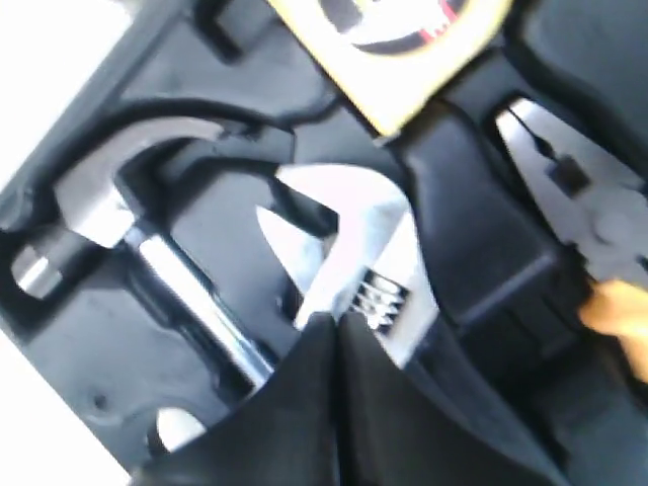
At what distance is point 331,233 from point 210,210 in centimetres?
3.8

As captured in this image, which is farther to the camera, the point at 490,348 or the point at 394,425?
the point at 490,348

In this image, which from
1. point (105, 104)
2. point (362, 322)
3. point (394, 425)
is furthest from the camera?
point (105, 104)

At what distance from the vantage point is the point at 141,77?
0.142m

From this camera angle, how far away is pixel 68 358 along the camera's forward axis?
0.169m

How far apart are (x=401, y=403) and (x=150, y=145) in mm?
108

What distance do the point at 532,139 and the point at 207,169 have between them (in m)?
0.093

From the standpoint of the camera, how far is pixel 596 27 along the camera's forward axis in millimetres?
116

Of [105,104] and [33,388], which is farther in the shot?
[33,388]

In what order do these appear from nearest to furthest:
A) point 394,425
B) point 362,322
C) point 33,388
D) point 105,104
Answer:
point 394,425
point 362,322
point 105,104
point 33,388

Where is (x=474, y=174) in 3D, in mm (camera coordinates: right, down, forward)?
(40, -13, 131)

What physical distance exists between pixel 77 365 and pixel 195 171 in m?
0.078

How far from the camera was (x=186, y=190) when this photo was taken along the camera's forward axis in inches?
6.10

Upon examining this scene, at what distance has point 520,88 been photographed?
0.445 ft

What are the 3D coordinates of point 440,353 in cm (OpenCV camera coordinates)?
(3.5, 3.9, 15.0)

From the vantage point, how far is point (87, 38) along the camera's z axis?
0.546ft

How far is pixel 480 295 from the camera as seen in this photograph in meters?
0.137

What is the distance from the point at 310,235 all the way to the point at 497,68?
6.9 cm

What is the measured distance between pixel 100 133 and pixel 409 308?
4.16 inches

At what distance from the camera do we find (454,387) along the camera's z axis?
15.2cm

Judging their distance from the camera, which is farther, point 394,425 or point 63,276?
point 63,276

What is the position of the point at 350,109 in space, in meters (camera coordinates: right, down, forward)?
(0.008, -0.032, 0.140)

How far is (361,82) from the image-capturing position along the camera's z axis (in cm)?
12.9
